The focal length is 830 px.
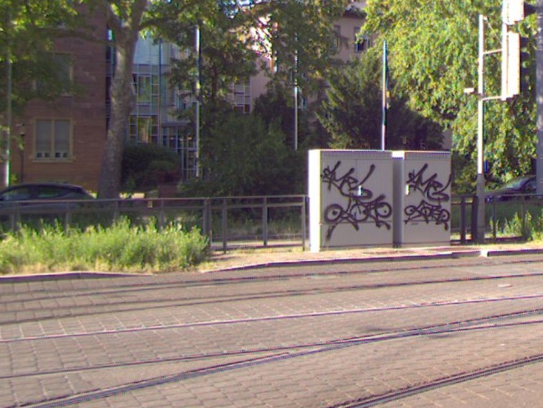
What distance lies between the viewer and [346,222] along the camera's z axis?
14427 mm

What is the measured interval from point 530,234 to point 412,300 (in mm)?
7227

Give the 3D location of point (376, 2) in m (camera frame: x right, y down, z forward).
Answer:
(9.12, -16.78, 70.34)

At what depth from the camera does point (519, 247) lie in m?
13.9

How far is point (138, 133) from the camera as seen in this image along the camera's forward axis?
76.7m

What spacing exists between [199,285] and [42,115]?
161ft

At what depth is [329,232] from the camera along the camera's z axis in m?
14.4

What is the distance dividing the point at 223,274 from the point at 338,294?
2423mm

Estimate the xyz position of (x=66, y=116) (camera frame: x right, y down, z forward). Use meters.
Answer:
(-13.12, -5.65, 57.72)

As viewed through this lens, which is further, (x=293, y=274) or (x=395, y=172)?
(x=395, y=172)

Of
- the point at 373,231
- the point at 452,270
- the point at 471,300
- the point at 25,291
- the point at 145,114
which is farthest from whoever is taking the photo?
the point at 145,114

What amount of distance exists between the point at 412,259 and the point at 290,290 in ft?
11.1

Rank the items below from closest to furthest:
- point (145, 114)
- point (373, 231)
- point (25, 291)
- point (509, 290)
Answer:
point (509, 290) < point (25, 291) < point (373, 231) < point (145, 114)

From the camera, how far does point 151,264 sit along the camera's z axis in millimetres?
12259

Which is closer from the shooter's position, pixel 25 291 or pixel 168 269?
pixel 25 291

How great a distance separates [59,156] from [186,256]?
1836 inches

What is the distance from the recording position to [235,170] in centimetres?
2330

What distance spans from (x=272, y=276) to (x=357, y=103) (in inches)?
1895

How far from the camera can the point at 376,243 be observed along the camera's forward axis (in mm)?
14117

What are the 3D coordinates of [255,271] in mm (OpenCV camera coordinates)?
(-165, 897, 11764)

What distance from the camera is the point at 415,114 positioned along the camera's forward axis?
67727 mm

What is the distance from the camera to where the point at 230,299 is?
9.41 m

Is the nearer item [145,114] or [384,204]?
[384,204]
